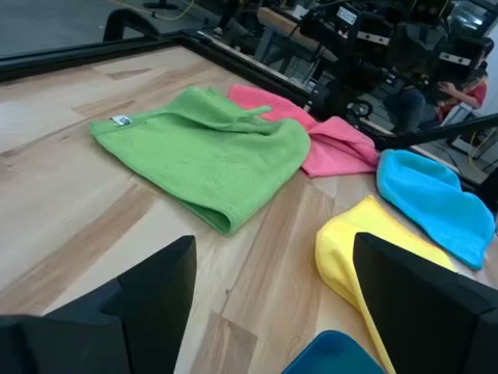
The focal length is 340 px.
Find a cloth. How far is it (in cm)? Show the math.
Location: (418, 182)
Endpoints: (383, 154), (488, 244)
Size in pixels = sqrt((488 - 383)^2 + (244 - 154)^2) = 138 px
Real size ≈ 21.3 cm
Distance from the camera = focal length * real size / size in pixels = 340 * 21.3 / 138 = 52.5 cm
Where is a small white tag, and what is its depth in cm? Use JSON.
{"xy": [120, 119], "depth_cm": 37.5}
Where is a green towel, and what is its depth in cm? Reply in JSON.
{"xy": [220, 156], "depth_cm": 40.7}
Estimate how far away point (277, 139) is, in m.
0.477
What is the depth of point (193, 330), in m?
0.225
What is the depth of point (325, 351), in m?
0.252
